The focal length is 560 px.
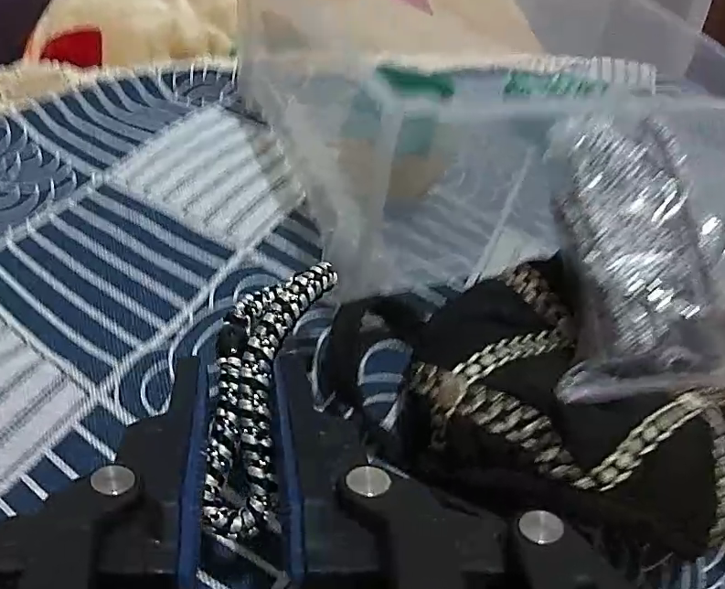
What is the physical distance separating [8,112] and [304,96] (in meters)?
0.156

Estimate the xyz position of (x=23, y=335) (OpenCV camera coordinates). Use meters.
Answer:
(-0.105, 0.015, 0.153)

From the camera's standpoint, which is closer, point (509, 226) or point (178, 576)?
point (178, 576)

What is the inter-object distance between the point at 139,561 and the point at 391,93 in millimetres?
114

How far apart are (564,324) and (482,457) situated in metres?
0.050

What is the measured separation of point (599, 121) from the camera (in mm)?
150

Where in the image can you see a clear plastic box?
(472, 107)

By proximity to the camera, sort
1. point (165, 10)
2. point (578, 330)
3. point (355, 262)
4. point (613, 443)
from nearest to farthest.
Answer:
point (613, 443)
point (578, 330)
point (355, 262)
point (165, 10)

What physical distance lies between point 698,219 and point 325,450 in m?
0.125

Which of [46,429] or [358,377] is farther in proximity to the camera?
[358,377]

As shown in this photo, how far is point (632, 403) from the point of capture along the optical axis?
12.2 cm

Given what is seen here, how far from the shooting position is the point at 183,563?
6.5 cm

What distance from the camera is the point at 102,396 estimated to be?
5.79 inches

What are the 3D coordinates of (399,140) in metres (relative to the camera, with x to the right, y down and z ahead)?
(0.010, -0.037, 0.133)

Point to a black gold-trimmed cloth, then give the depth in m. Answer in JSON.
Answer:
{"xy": [561, 419], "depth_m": 0.121}

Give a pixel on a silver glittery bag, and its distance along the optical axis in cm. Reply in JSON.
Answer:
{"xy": [635, 226], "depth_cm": 13.8}

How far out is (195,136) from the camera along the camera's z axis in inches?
9.33

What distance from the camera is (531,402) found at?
0.416 feet

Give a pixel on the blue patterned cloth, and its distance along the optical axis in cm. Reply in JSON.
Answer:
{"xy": [58, 281], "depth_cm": 17.0}

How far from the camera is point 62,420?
0.139 meters

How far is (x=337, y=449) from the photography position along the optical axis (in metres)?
0.091
